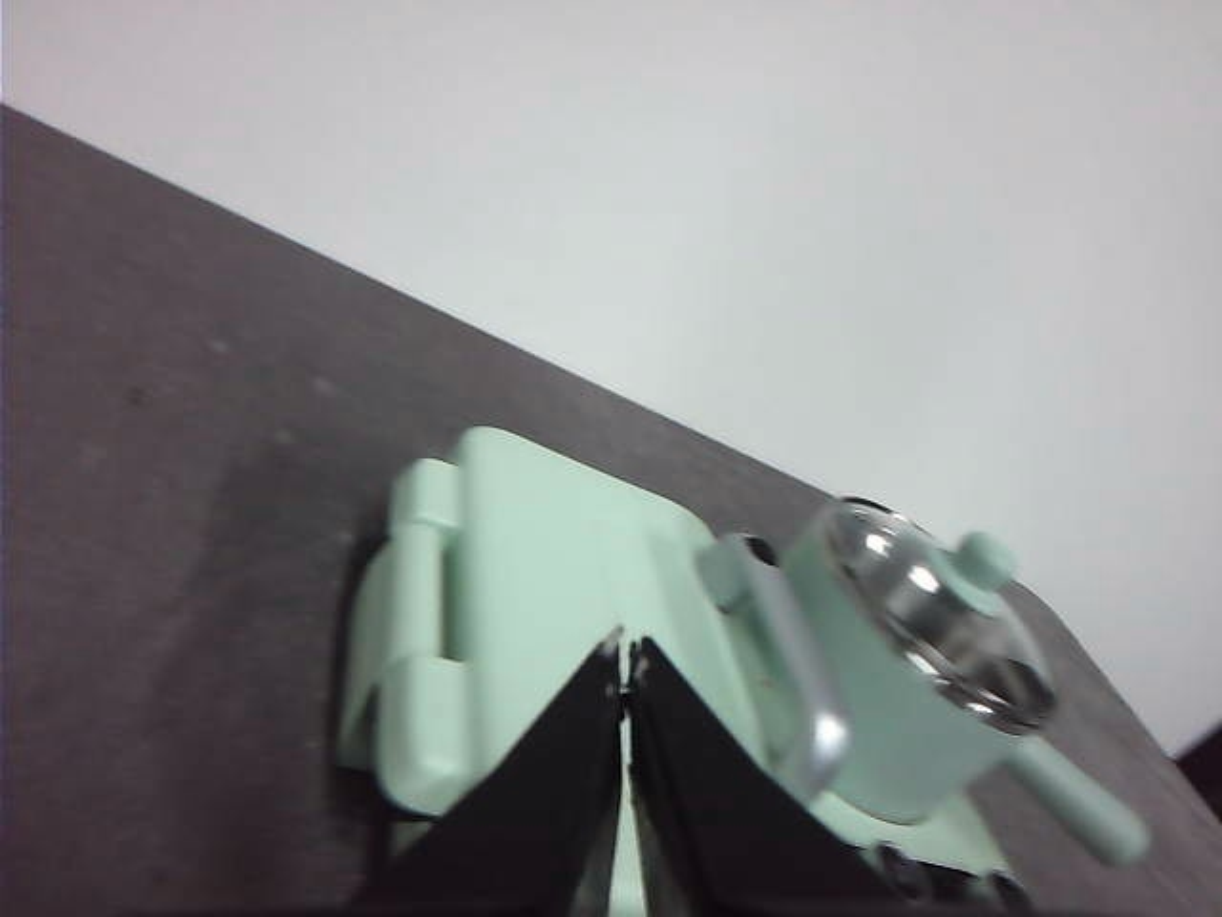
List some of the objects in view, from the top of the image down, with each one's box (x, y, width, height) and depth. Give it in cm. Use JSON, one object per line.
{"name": "mint green toy stove", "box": [338, 428, 672, 447], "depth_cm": 37.3}
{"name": "mint green pot", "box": [783, 501, 365, 363], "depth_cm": 42.3}

